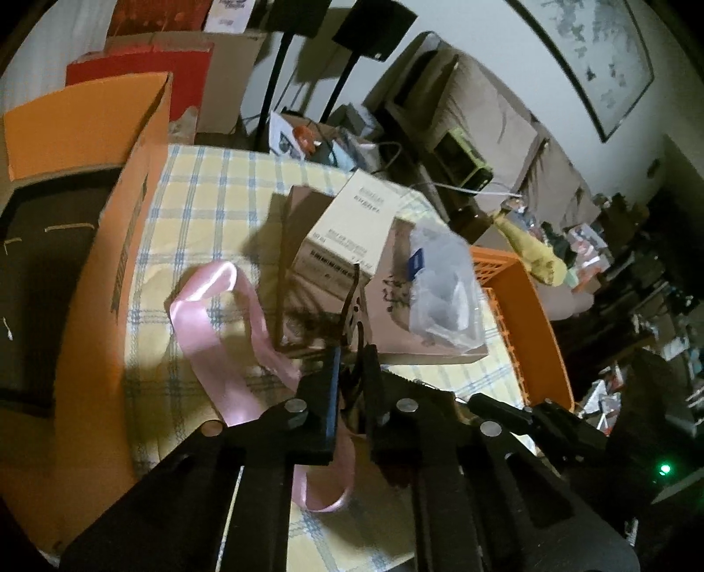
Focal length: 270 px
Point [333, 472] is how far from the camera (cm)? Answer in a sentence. Point [333, 472] lies at roughly 13.5cm from the camera.
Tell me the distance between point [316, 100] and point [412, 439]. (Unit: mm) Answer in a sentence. Point [412, 439] lies at a distance from point [316, 100] of about 1118mm.
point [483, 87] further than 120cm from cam No.
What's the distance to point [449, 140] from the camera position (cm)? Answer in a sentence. From where the picture was taken, point [449, 140] is about 52.2cm away.
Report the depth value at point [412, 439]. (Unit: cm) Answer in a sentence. From the lens, point [412, 439] is about 6.6cm away.
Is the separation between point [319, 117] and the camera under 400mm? No.
